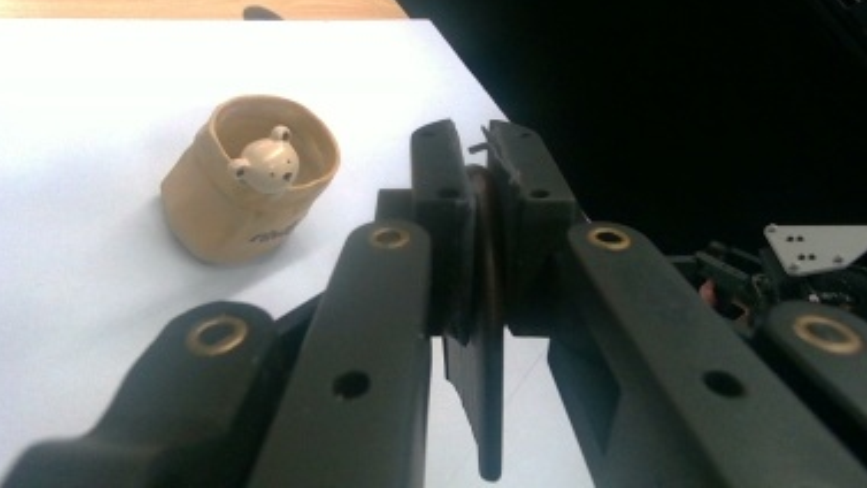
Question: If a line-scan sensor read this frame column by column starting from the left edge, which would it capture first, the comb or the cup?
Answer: the cup

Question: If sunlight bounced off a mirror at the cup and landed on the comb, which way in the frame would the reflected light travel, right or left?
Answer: right

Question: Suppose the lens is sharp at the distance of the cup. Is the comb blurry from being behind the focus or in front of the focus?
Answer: in front of the focus

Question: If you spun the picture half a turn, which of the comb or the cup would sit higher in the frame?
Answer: the comb

